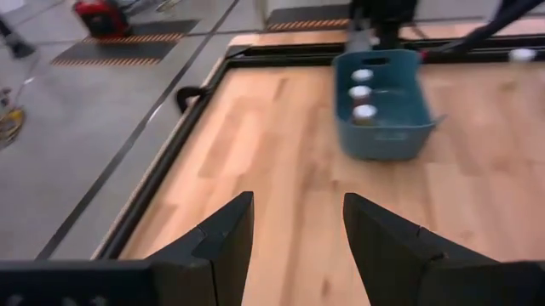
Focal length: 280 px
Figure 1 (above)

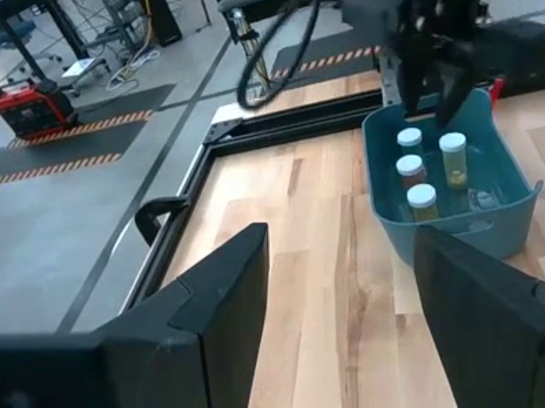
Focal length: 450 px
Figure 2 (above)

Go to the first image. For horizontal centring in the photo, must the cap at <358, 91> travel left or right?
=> Left.
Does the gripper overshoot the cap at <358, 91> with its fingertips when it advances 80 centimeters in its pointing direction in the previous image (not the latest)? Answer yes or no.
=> Yes.
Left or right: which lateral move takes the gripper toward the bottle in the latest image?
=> Right.
